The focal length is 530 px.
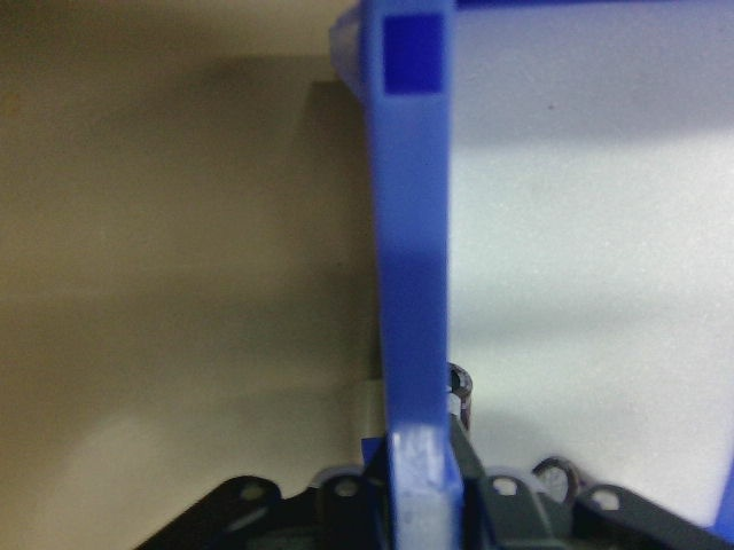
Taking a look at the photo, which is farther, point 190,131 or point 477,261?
point 477,261

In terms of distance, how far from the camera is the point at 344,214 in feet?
0.84

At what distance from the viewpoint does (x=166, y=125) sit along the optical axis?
229 millimetres

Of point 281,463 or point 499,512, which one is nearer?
point 499,512

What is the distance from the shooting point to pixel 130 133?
22.6 centimetres

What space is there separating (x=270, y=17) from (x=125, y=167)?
90 millimetres

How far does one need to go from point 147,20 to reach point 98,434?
19.2 centimetres

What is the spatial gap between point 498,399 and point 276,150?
0.18 m

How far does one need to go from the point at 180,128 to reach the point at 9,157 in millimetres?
69

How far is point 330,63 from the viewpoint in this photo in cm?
23.6

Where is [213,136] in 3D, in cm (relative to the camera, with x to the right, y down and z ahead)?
(-7.0, -6.1, 23.5)

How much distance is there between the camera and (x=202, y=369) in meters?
0.26

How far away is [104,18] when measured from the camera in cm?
21.3

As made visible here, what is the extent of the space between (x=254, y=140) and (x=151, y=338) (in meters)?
0.10

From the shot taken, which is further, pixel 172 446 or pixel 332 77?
pixel 172 446

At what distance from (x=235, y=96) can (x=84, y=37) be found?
0.06 metres

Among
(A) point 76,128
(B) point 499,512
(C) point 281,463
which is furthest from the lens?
(C) point 281,463

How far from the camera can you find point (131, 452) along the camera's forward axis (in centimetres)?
26.6

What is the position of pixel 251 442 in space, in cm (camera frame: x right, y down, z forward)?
(-6.3, 8.8, 27.9)

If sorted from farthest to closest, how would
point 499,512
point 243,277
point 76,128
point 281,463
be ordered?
point 281,463 → point 243,277 → point 76,128 → point 499,512

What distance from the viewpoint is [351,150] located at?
0.817ft

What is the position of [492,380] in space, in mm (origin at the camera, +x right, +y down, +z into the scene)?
(65, 57, 288)

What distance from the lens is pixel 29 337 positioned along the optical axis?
0.785 ft
